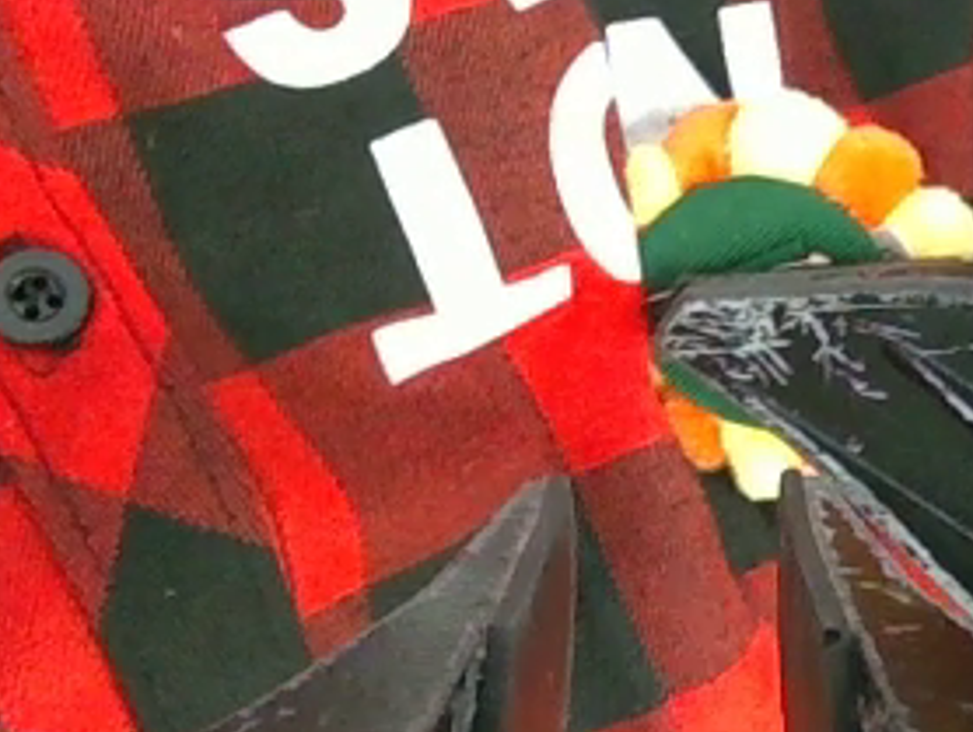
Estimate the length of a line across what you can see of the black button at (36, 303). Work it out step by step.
Physical size: about 1.2 cm
Endpoints: (36, 250), (36, 344)
Size in pixels = 344 - 250 = 94 px
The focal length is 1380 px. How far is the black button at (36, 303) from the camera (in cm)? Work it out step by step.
Distance from the camera = focal length * physical size / size in pixels = 1380 * 1.2 / 94 = 17.6 cm
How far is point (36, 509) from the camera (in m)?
0.159
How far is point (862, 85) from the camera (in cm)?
26.8
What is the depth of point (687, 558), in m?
0.226
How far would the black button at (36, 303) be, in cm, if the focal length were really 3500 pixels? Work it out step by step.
Distance from the camera = focal length * physical size / size in pixels = 3500 * 1.2 / 94 = 44.7 cm
